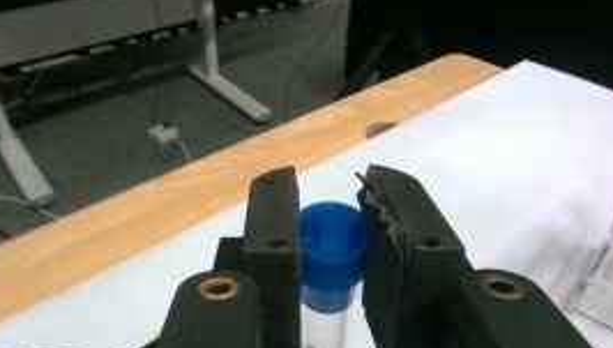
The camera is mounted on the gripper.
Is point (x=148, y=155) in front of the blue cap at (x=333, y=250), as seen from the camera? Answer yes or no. no
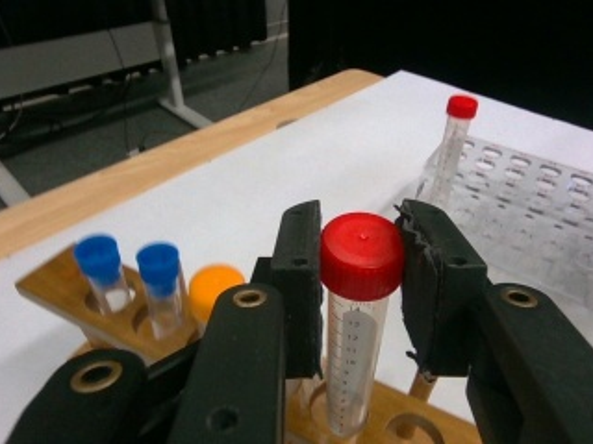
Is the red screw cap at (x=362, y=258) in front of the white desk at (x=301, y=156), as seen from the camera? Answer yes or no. yes
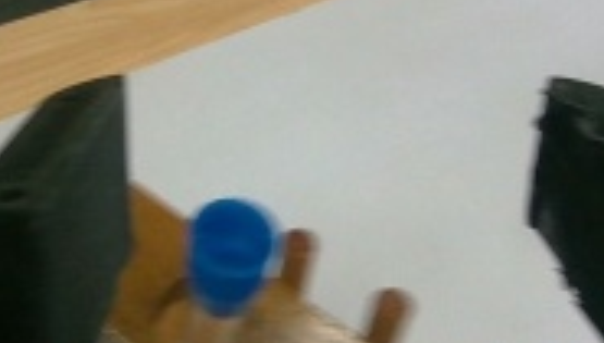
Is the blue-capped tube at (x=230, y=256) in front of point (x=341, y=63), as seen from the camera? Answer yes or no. yes
